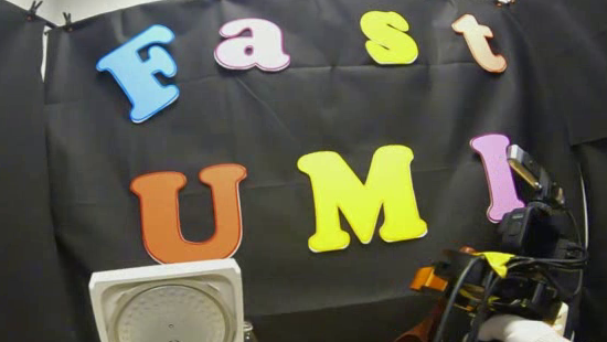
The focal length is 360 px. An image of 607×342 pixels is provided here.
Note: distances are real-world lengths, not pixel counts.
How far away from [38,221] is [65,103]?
414 millimetres

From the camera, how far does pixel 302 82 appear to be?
0.977 m

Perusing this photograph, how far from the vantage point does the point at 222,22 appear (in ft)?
3.254

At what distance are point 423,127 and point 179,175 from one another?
705mm

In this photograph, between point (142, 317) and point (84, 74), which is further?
point (84, 74)

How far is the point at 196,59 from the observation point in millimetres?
955

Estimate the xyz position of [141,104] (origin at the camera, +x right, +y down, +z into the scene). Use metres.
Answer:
(-0.440, -0.228, 0.905)

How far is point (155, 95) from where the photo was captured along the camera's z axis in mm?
917

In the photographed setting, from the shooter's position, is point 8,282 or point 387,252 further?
point 387,252

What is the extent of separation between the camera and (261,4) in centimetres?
102.0

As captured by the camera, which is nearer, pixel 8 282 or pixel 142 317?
pixel 142 317

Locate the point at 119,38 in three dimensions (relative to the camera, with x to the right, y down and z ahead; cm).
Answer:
(-53.6, -50.5, 93.8)

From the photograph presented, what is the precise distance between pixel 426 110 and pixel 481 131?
0.200m

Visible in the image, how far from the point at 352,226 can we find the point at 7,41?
1.127m

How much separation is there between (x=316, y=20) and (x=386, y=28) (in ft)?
0.766

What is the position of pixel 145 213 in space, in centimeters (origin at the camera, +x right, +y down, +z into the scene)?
(-40.7, 12.1, 83.8)

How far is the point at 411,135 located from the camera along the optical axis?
3.230 ft

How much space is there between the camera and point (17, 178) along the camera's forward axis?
66.9 cm

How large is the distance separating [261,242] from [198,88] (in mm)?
509

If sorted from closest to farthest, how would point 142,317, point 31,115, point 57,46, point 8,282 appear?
point 142,317 < point 8,282 < point 31,115 < point 57,46

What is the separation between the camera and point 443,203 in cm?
95.1

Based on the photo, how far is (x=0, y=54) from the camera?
0.643m

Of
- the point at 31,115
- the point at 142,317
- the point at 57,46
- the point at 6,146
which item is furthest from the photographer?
the point at 57,46
